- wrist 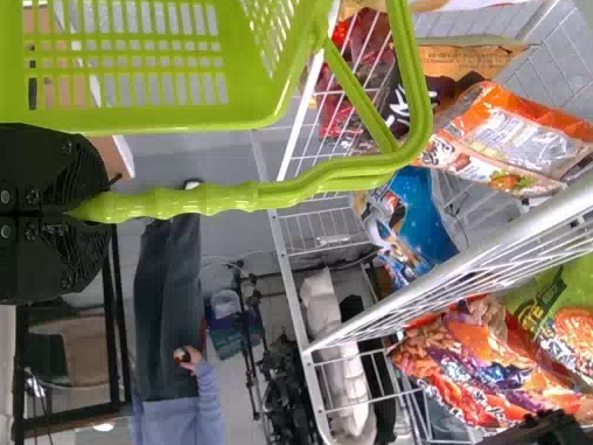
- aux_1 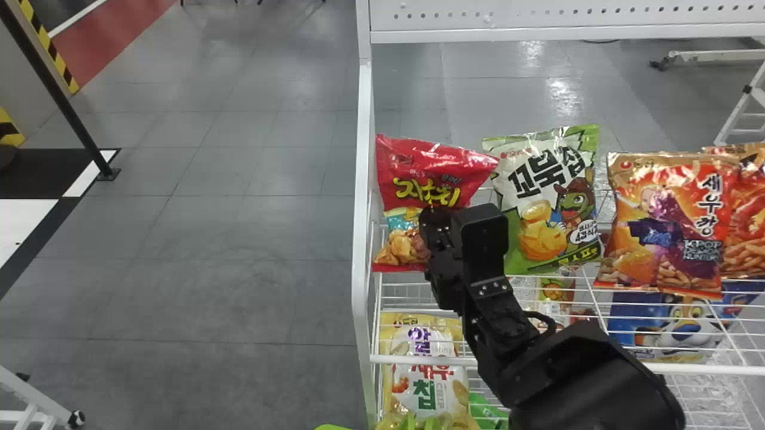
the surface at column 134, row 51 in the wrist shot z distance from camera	34.8 cm
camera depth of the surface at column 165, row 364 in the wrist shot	163.7 cm
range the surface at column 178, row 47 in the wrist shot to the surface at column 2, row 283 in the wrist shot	28.8 cm
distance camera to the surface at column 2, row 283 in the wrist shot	12.2 cm
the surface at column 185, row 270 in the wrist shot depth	176.6 cm
